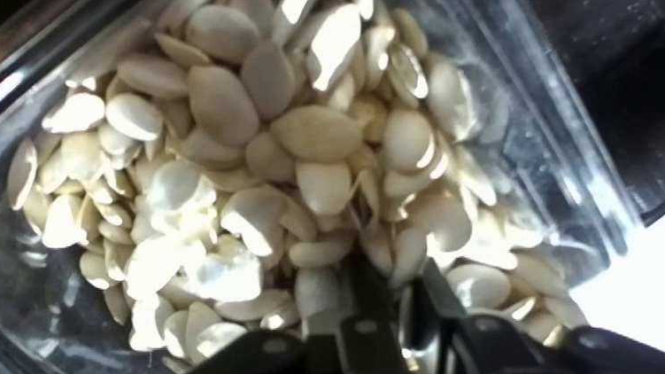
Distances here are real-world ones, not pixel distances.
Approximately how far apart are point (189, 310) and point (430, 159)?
0.249ft

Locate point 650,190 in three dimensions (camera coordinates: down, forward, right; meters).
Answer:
(0.002, 0.231, 0.107)

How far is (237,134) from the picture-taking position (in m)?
0.157

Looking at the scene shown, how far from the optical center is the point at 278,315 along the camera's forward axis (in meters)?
0.166

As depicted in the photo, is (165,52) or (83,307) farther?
(83,307)

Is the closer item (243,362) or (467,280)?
(243,362)

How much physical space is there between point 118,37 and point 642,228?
0.184 meters

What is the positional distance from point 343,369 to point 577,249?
141mm

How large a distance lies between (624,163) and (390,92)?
0.324 feet

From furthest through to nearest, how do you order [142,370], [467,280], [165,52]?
1. [142,370]
2. [467,280]
3. [165,52]

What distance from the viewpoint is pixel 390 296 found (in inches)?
5.88

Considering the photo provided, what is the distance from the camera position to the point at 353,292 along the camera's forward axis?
0.151 meters

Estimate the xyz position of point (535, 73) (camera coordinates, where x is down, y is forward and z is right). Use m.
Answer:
(-0.034, 0.205, 0.061)

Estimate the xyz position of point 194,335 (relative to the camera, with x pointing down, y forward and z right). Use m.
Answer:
(0.040, 0.171, -0.037)

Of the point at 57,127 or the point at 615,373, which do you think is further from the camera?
the point at 57,127

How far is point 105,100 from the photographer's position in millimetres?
161

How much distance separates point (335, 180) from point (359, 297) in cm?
3.0

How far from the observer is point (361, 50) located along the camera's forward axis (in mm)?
168

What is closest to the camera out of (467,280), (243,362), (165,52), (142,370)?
(243,362)

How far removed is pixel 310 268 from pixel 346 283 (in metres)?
0.011

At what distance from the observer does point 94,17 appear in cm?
15.9

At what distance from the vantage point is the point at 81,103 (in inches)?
6.35

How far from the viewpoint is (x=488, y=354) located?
4.68 inches
